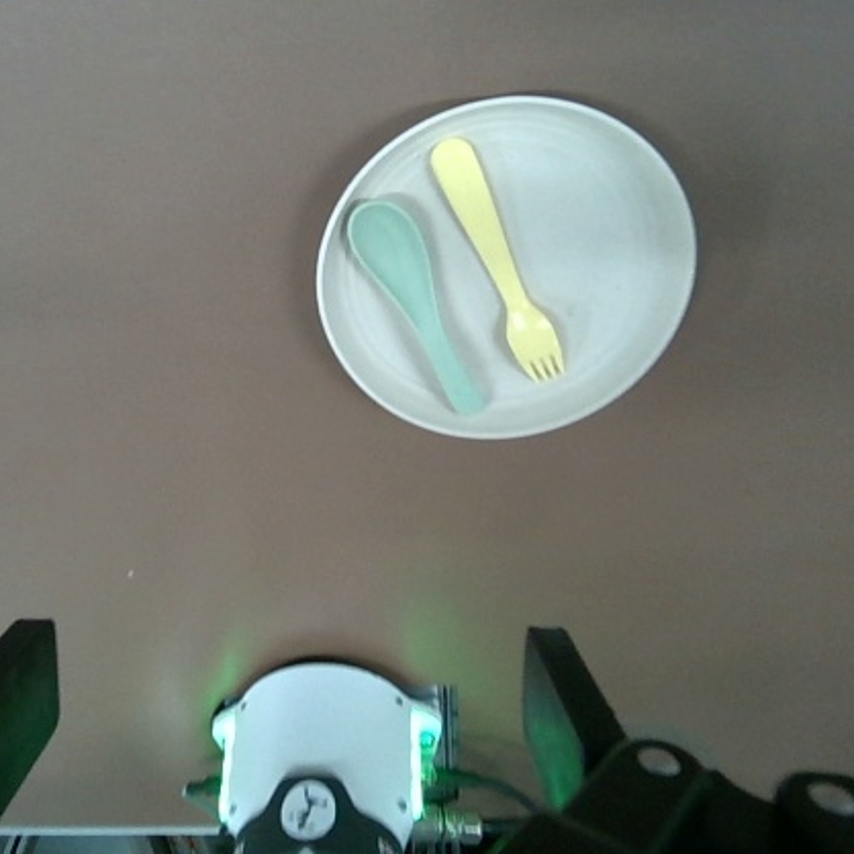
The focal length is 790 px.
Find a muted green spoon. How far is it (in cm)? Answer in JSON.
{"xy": [387, 242], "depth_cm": 42.7}
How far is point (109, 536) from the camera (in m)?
0.556
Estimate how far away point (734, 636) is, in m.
0.588
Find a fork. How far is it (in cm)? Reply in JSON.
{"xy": [532, 338], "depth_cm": 45.5}
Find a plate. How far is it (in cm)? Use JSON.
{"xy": [595, 215], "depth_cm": 42.1}
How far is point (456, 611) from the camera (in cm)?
58.3
